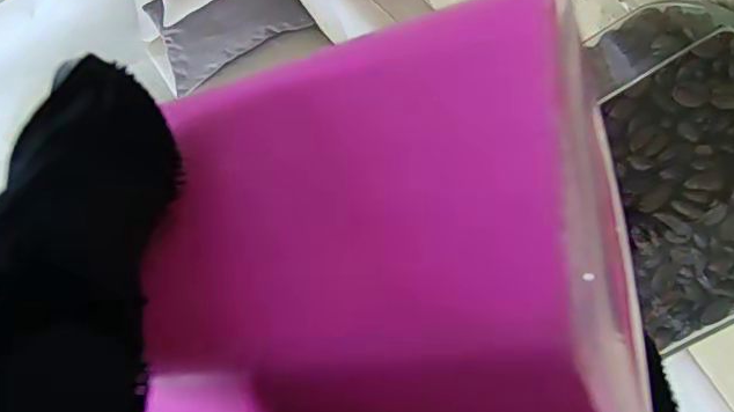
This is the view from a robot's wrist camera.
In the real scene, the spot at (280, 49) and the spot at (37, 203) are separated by 76.0 centimeters, point to point.
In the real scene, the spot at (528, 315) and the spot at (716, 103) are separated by 16.8 centimeters, point to point.
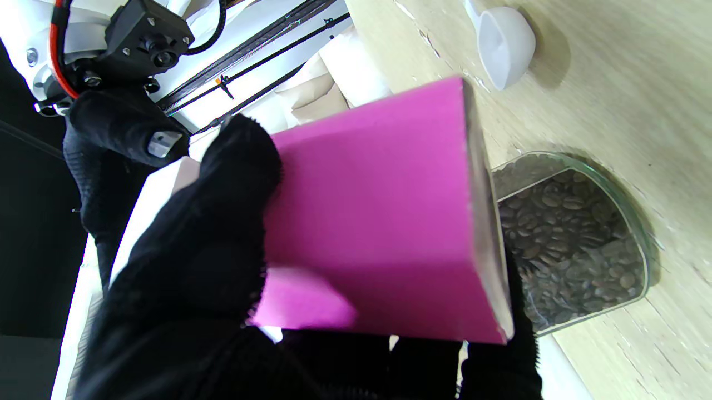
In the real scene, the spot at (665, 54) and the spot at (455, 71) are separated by 24.8 centimeters, point to point.
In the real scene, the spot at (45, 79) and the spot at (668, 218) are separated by 36.5 centimeters, point to point.
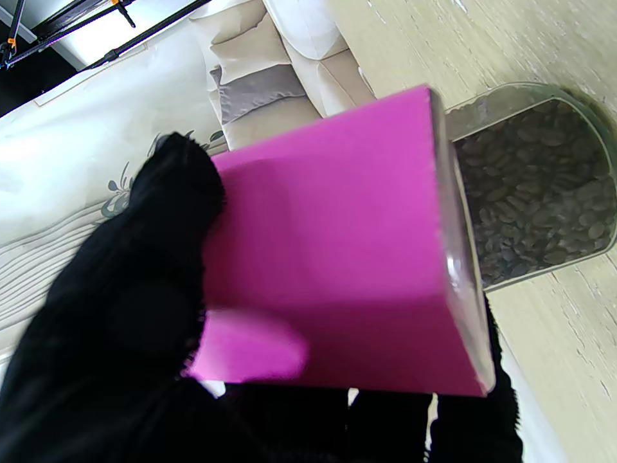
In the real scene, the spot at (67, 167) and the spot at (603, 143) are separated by 104.2 centimeters, point to point.
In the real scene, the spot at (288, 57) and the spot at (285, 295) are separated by 86.8 centimeters, point to point.
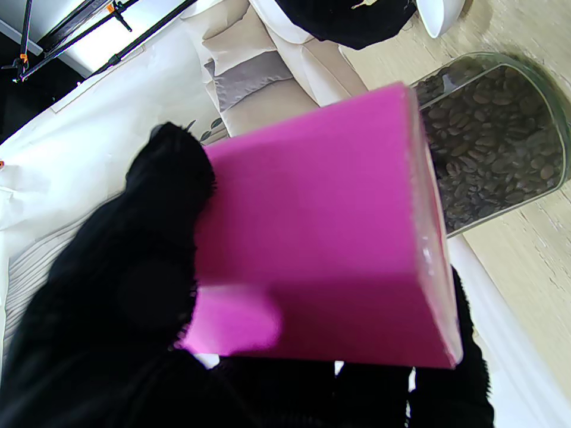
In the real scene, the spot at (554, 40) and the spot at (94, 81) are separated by 122.5 centimeters, point to point.
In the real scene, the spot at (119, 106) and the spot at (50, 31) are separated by 220.7 centimeters, point to point.
